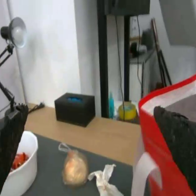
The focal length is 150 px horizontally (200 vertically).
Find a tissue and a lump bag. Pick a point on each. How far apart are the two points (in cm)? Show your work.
Tissue: at (108, 184), depth ~ 45.1 cm
Lump bag: at (74, 167), depth ~ 48.9 cm
Gap across the image ~ 10.8 cm
Depth gap = 48.9 - 45.1 = 3.8 cm
Distance = sqrt(gap across the image**2 + depth gap**2) = sqrt(10.8**2 + 3.8**2) = 11.4 cm
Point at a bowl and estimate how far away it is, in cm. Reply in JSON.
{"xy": [25, 165], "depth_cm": 46.1}
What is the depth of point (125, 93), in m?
1.473
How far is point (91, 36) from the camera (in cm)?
92.4
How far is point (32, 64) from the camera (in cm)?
106.8
